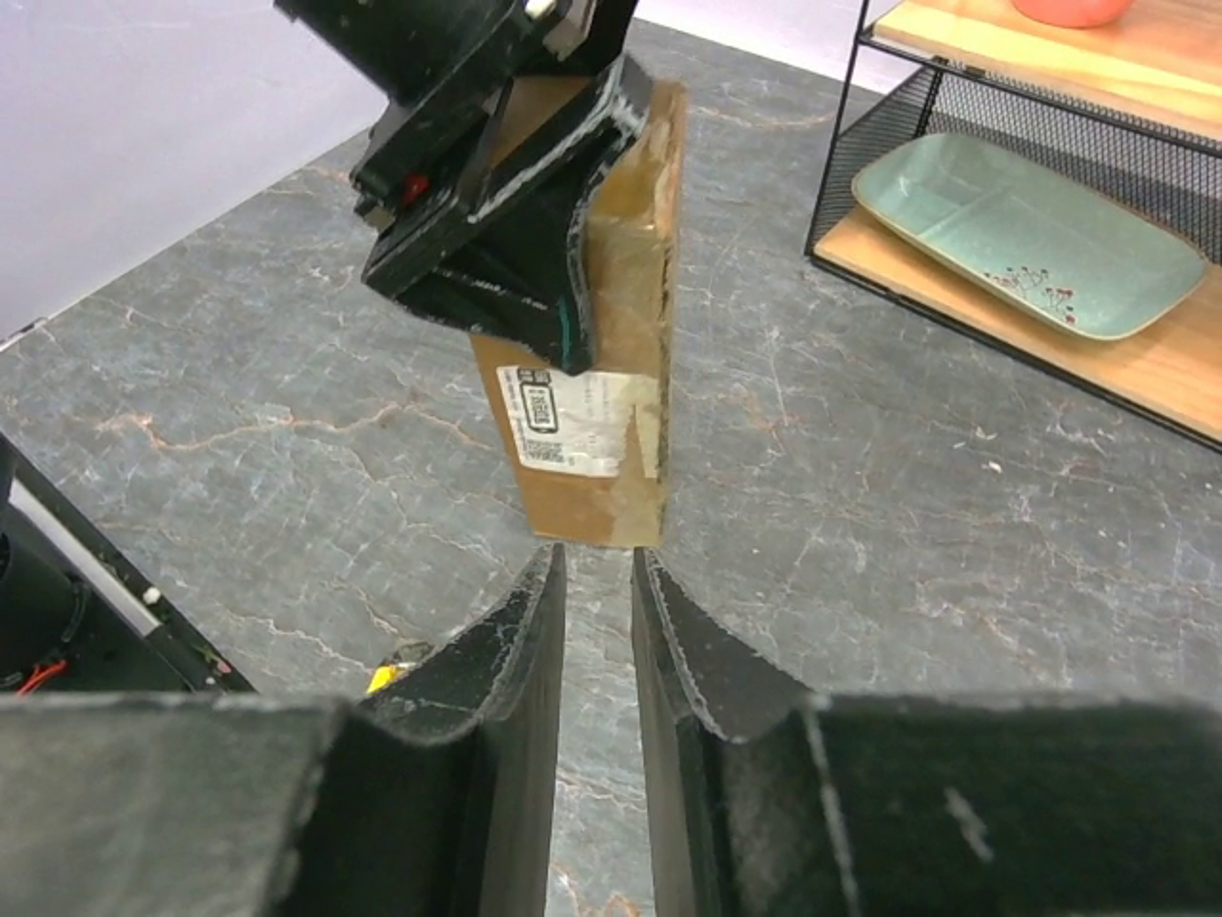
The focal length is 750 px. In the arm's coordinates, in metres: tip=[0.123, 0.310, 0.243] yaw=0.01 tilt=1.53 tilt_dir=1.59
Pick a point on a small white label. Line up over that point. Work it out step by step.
Small white label: pixel (566, 419)
Spot straight below the gripper: (636, 825)
Error right in the picture: about -0.021 m
Error up in the picture: about 0.128 m
Picture right, in the arm's axes = (cos(yaw), sin(yaw)) = (cos(0.01), sin(0.01)) = (1.000, 0.010)
Picture up, in the arm's axes = (-sin(yaw), cos(yaw)) = (-0.010, 1.000)
Move = error right * picture right + error up * picture up = -0.021 * (1.000, 0.010) + 0.128 * (-0.010, 1.000) = (-0.022, 0.128) m
New position = tip + move = (0.123, 0.310) + (-0.022, 0.128) = (0.101, 0.438) m
Distance to move = sqrt((-0.022)^2 + 0.128^2) = 0.130 m
Lined up already (within 0.02 m)? 0.130 >= 0.02, so no
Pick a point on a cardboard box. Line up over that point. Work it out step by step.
Cardboard box: pixel (592, 476)
Spot straight below the gripper: (636, 825)
Error right in the picture: about -0.014 m
Error up in the picture: about 0.133 m
Picture right, in the arm's axes = (cos(yaw), sin(yaw)) = (cos(0.01), sin(0.01)) = (1.000, 0.010)
Picture up, in the arm's axes = (-sin(yaw), cos(yaw)) = (-0.010, 1.000)
Move = error right * picture right + error up * picture up = -0.014 * (1.000, 0.010) + 0.133 * (-0.010, 1.000) = (-0.015, 0.133) m
New position = tip + move = (0.123, 0.310) + (-0.015, 0.133) = (0.108, 0.443) m
Distance to move = sqrt((-0.015)^2 + 0.133^2) = 0.134 m
Lined up already (within 0.02 m)? 0.134 >= 0.02, so no
